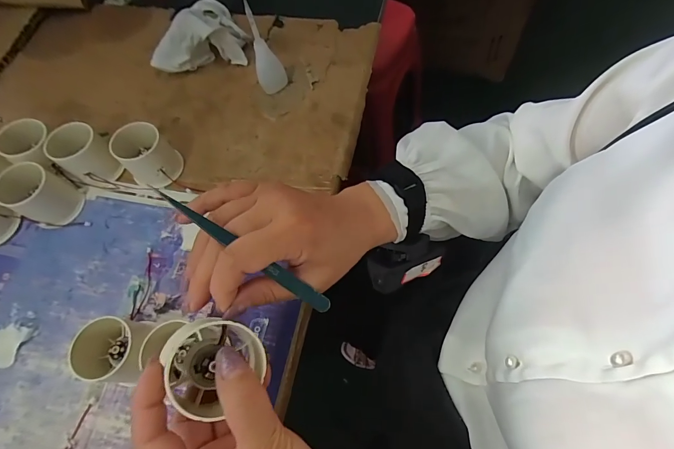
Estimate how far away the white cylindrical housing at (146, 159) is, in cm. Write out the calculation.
Edge pixels: (117, 129), (170, 186)
Actual size across the view ≈ 8.6 cm
Size in pixels = √((170 - 117)² + (186 - 129)²) = 78 px
Focal length ≈ 350 px
Depth = focal length × actual size / size in pixels = 350 × 8.6 / 78 = 38.6 cm
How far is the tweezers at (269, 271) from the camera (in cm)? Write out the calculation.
Edge pixels: (154, 187), (328, 309)
Actual size across the view ≈ 13.2 cm
Size in pixels = √((328 - 154)² + (309 - 187)²) = 213 px
Depth = focal length × actual size / size in pixels = 350 × 13.2 / 213 = 21.7 cm
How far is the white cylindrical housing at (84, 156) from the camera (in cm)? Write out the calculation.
Edge pixels: (54, 129), (115, 181)
Actual size across the view ≈ 8.9 cm
Size in pixels = √((115 - 54)² + (181 - 129)²) = 80 px
Depth = focal length × actual size / size in pixels = 350 × 8.9 / 80 = 38.9 cm
